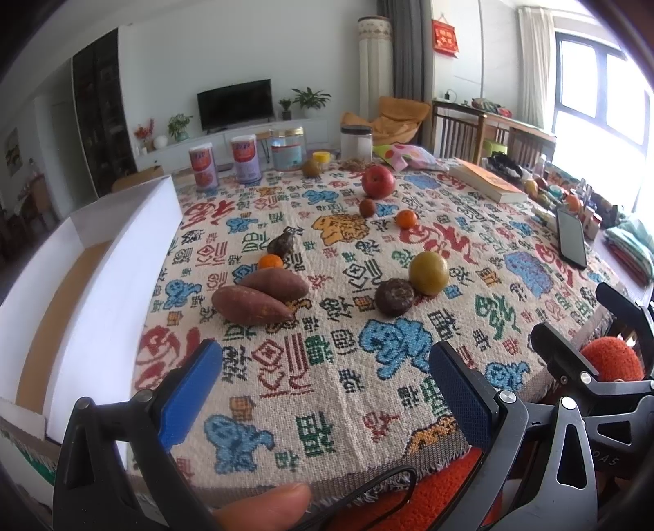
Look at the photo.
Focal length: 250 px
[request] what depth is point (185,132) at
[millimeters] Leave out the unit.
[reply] 2332
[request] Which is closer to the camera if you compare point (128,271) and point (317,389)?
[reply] point (317,389)
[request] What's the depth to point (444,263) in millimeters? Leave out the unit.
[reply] 267
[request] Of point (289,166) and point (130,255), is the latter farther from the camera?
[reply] no
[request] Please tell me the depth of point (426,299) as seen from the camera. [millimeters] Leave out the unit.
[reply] 280
